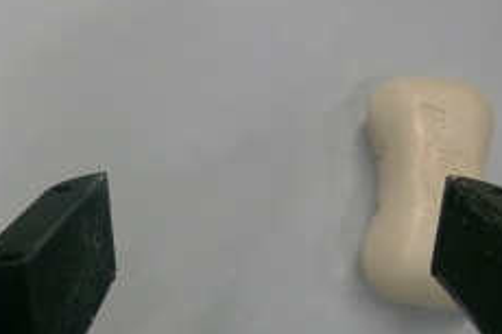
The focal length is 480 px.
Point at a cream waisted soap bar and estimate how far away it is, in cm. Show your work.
Position in the image: (422, 188)
Opposite edges: (422, 306), (432, 77)
Apparent size = √((432 − 422)² + (306 − 77)²) = 229 px
Physical size ≈ 8.9 cm
Distance = focal length × physical size ÷ apparent size = 480 × 8.9 ÷ 229 = 18.7 cm
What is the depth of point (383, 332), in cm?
18.9
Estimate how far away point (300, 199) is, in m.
0.203
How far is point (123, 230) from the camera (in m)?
0.196
